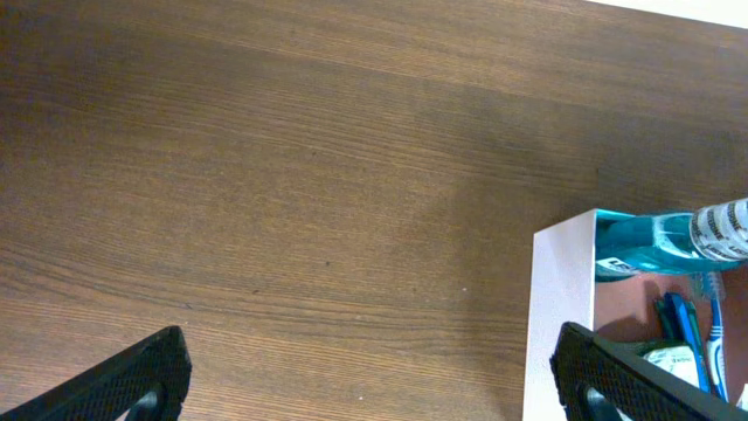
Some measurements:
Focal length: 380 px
lateral correction for the teal bottle = right by 18.6 centimetres
the teal bottle axial distance ahead of gripper = 12.7 centimetres
